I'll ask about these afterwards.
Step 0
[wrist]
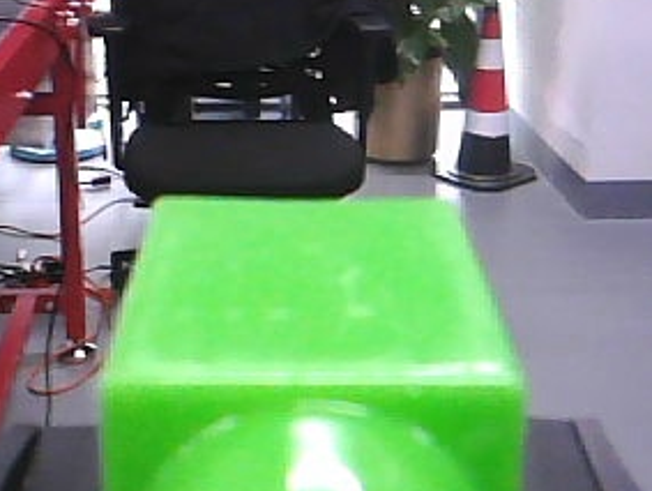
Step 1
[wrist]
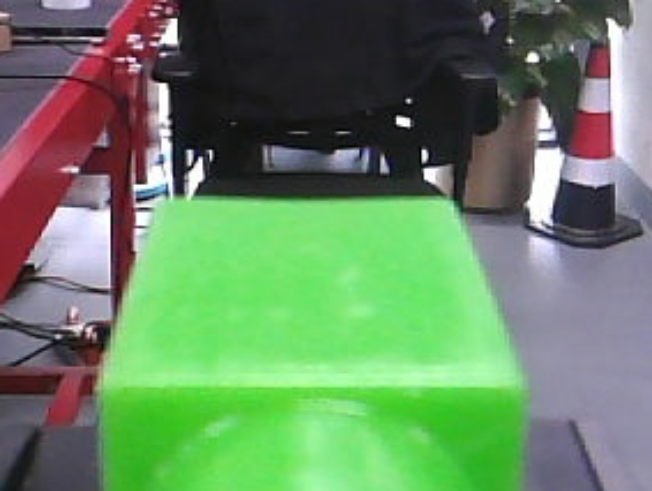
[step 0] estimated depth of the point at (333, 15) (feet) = 9
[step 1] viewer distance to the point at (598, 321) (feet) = 9
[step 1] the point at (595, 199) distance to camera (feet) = 10
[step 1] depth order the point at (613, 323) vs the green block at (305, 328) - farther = point at (613, 323)
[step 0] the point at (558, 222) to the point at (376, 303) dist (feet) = 10
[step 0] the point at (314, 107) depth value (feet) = 9
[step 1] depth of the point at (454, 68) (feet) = 7
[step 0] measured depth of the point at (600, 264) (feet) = 10
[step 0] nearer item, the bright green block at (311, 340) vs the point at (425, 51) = bright green block at (311, 340)
